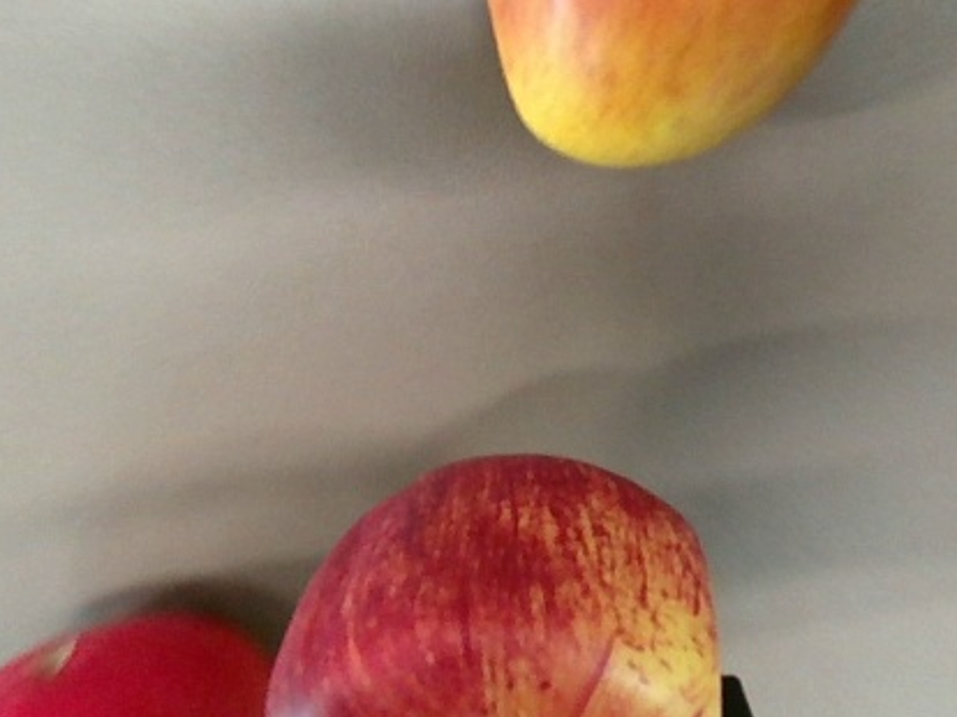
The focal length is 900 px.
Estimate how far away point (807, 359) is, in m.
0.190
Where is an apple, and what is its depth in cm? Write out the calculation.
Pixel: (493, 706)
Edges: (269, 690), (720, 690)
Size in pixels = 720 - 269 = 451 px
True size: about 6.3 cm
Distance from the camera = focal length * true size / size in pixels = 900 * 6.3 / 451 = 12.6 cm
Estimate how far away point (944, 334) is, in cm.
18.8
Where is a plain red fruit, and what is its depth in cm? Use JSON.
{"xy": [107, 715], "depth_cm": 17.8}
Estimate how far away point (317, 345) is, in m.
0.186
